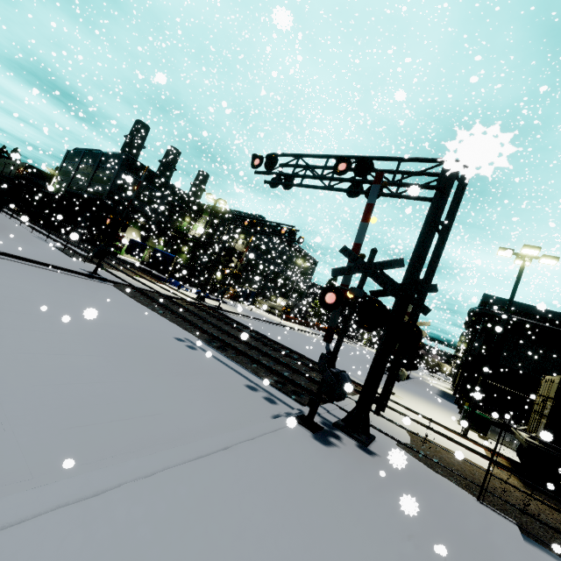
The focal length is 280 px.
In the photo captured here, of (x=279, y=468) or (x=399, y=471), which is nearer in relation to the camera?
(x=279, y=468)

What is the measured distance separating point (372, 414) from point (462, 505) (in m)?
4.68

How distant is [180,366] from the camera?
8.77m

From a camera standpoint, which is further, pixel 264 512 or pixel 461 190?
pixel 461 190

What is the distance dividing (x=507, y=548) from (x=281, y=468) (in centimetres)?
478

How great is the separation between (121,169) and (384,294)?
4768 centimetres

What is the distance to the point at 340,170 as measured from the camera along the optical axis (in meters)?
10.0

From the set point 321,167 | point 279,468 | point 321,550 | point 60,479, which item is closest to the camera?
point 60,479

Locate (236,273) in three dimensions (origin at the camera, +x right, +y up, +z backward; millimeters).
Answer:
(-4160, 618, -26359)

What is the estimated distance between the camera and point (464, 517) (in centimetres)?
596

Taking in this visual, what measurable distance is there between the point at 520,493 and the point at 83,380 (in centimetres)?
1268

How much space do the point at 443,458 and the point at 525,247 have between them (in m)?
11.0

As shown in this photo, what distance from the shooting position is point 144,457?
3.98 metres

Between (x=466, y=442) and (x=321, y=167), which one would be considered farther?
(x=466, y=442)

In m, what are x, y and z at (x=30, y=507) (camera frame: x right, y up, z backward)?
(-2.43, -2.21, -2.72)

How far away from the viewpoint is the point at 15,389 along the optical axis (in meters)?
4.76

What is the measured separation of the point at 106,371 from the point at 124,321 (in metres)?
5.07

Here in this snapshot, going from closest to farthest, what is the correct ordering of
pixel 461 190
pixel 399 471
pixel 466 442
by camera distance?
1. pixel 399 471
2. pixel 461 190
3. pixel 466 442

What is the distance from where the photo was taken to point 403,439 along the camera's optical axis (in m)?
9.55

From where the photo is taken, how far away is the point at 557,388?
1056 centimetres

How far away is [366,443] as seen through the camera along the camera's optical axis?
25.2 feet

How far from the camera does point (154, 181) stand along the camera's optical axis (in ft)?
157

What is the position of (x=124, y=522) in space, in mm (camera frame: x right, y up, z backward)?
(-1650, -2570, -2975)
